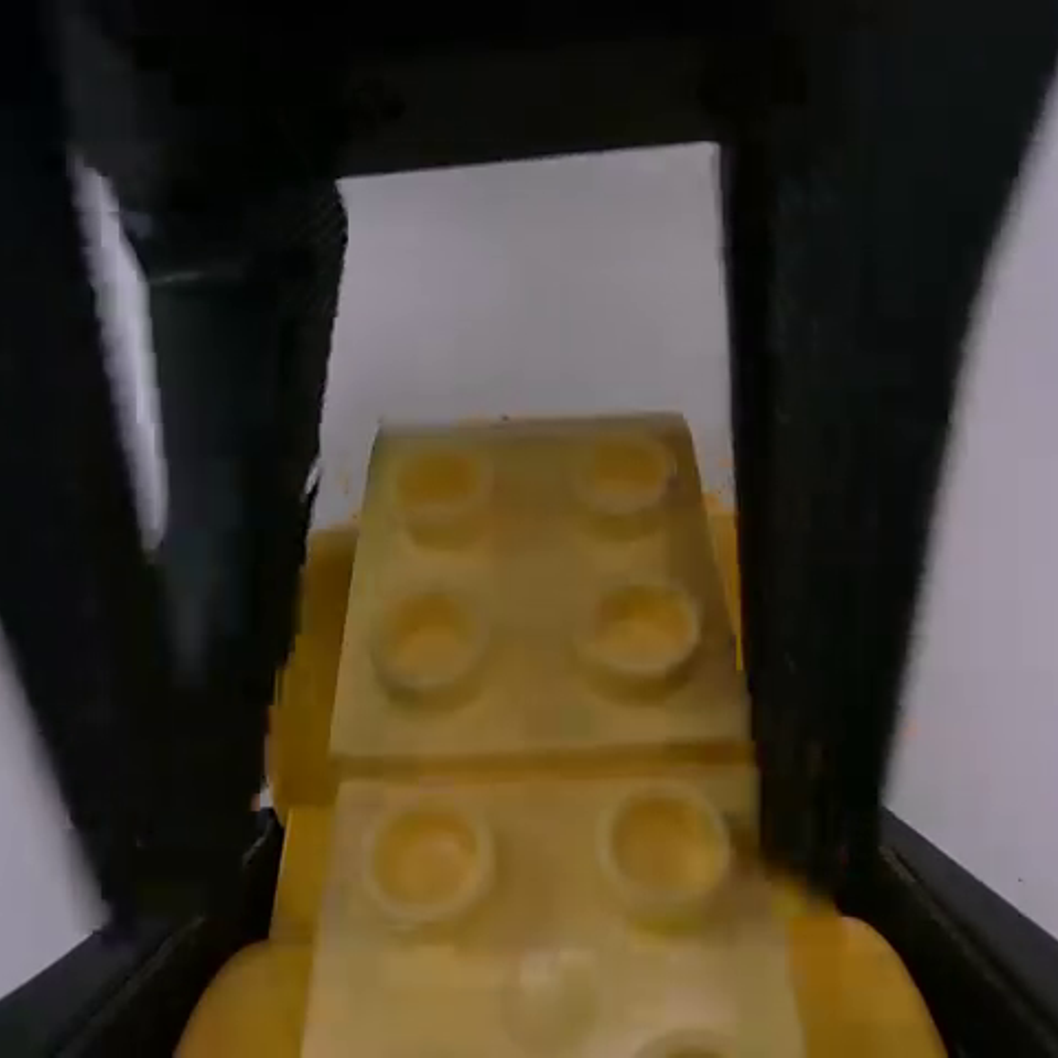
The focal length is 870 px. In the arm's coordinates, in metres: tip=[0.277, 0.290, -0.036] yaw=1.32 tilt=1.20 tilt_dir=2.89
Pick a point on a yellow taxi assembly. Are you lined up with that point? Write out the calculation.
Yellow taxi assembly: pixel (541, 664)
Spot straight below the gripper: (568, 856)
Error right in the image ≈ -0.001 m
Error up in the image ≈ 0.000 m
Image right, in the arm's axes = (cos(yaw), sin(yaw)) = (cos(1.32), sin(1.32)) = (0.248, 0.969)
Image up, in the arm's axes = (-sin(yaw), cos(yaw)) = (-0.969, 0.248)
Move = error right × image right + error up × image up = -0.001 × (0.248, 0.969) + 0.000 × (-0.969, 0.248) = (0.000, -0.001) m
Target = tip + move = (0.277, 0.290) + (0.000, -0.001) = (0.277, 0.289) m
Distance to move = √(0.000² + (-0.001)²) = 0.001 m
Lined up (within 0.02 m)? 0.001 < 0.02, so yes
